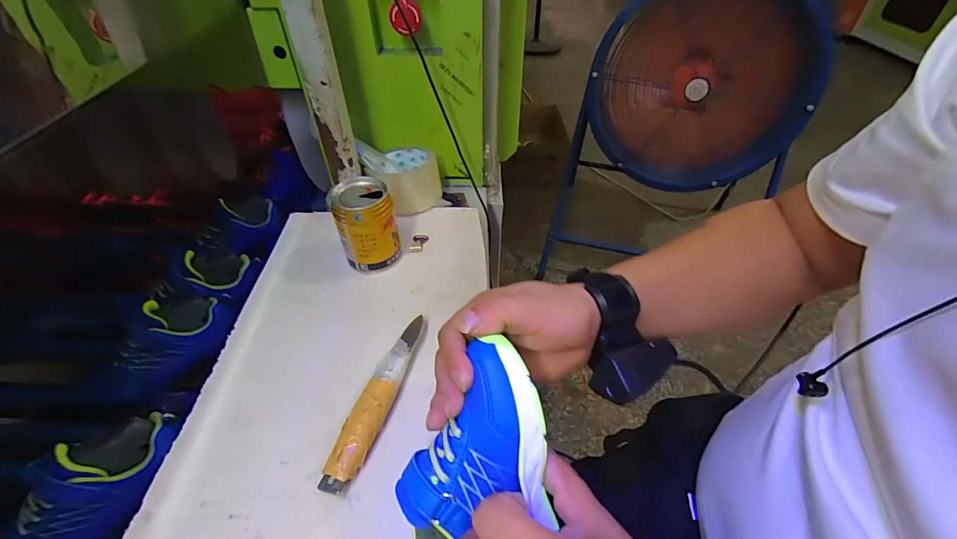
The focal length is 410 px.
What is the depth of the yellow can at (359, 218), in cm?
46.4
